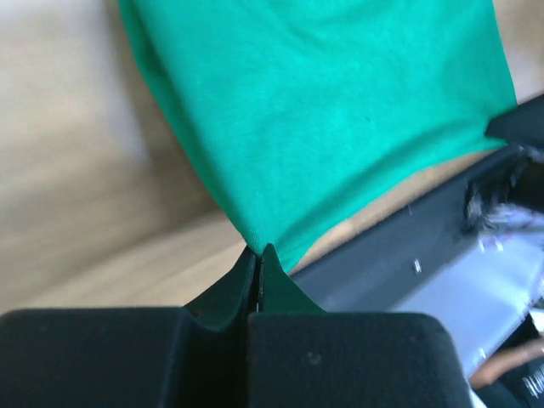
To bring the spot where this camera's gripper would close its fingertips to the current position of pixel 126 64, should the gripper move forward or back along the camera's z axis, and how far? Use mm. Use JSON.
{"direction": "back", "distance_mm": 19}

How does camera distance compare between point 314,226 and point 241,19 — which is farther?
point 314,226

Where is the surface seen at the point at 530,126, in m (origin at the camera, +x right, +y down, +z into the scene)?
(0.168, -0.054, 0.216)

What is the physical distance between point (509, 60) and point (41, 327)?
0.39 meters

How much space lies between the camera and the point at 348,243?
10.49 inches

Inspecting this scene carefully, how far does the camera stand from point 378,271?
31.3cm

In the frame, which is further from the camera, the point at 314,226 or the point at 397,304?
the point at 397,304

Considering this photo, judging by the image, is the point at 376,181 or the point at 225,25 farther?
the point at 376,181

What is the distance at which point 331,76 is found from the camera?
0.17 metres

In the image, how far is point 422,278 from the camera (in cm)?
38.1

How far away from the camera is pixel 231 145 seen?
146 mm

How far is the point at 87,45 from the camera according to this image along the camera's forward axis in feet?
0.39

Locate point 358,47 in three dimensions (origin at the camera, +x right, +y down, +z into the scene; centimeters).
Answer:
(4.6, -8.7, 18.0)

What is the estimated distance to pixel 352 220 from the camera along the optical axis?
258 millimetres

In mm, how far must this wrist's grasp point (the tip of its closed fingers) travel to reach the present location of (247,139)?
50

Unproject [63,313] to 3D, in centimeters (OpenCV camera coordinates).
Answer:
(-2.1, 1.1, 3.3)

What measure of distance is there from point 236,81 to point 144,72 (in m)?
0.04

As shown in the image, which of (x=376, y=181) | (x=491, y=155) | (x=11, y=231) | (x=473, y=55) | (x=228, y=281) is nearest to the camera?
(x=228, y=281)

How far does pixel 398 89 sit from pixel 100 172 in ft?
0.56

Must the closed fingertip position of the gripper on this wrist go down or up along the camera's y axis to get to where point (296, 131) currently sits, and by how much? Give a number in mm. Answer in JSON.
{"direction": "up", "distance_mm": 57}

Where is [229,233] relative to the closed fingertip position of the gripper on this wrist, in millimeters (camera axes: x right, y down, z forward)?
(-19, -4, 45)

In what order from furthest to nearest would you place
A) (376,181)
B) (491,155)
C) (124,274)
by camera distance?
(491,155) → (376,181) → (124,274)

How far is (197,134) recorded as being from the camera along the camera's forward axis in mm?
140

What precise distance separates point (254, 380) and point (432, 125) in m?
0.23

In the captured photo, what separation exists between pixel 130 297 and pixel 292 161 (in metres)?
0.11

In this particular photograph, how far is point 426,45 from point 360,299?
21.8cm

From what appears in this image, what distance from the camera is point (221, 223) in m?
0.19
